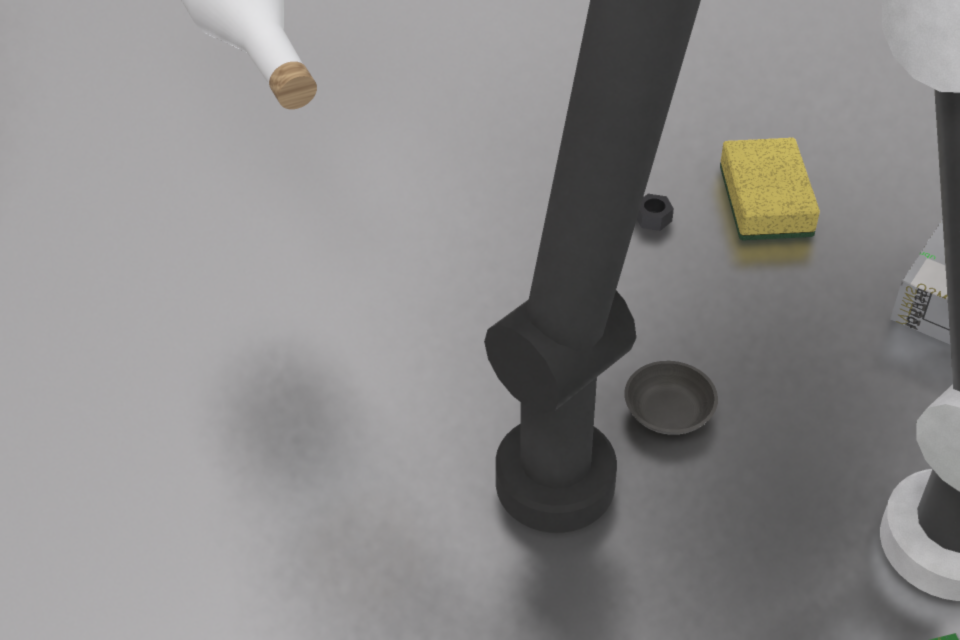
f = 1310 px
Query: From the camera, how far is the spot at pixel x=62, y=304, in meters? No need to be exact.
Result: 1.2m
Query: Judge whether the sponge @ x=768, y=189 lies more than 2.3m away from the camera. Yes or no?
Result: No
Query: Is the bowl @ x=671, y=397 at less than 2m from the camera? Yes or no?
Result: Yes
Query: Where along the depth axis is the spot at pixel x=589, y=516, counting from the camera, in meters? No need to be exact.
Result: 1.0m
